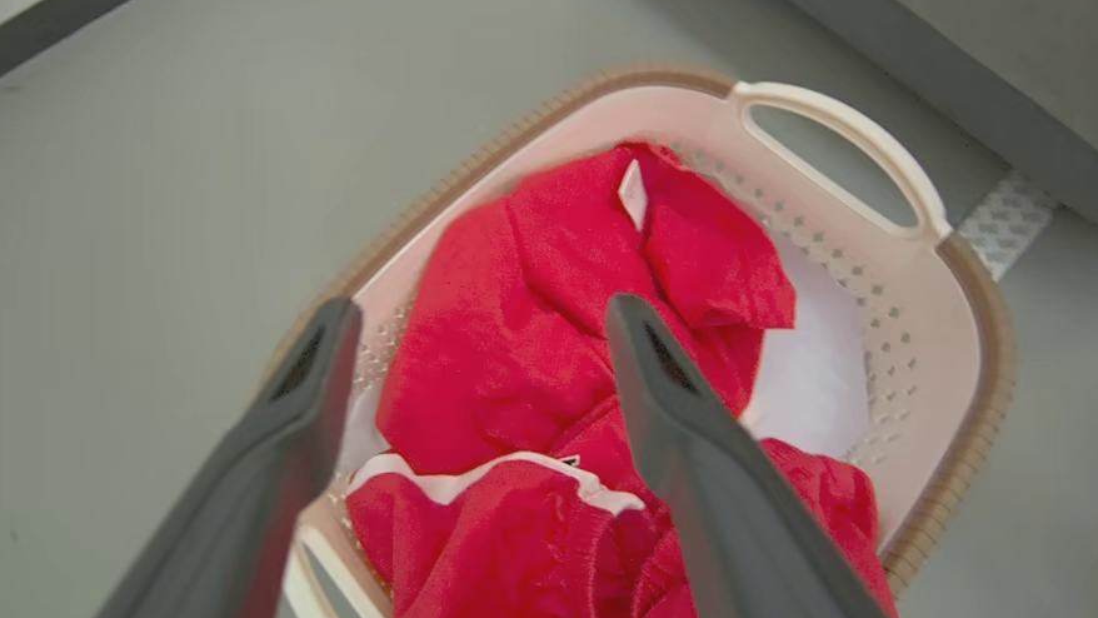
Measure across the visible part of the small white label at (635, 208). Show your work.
Physical size ~ 3.6 cm
Edge pixels: (626, 168), (640, 231)
Size in pixels = sqrt((640 - 626)**2 + (231 - 168)**2) = 65 px
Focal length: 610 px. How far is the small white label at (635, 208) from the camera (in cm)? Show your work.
Depth = focal length * physical size / size in pixels = 610 * 3.6 / 65 = 33.8 cm
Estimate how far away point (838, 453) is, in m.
0.308
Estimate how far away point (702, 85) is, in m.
0.305
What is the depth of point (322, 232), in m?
0.456
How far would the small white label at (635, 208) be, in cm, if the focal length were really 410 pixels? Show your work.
Depth = focal length * physical size / size in pixels = 410 * 3.6 / 65 = 22.7 cm
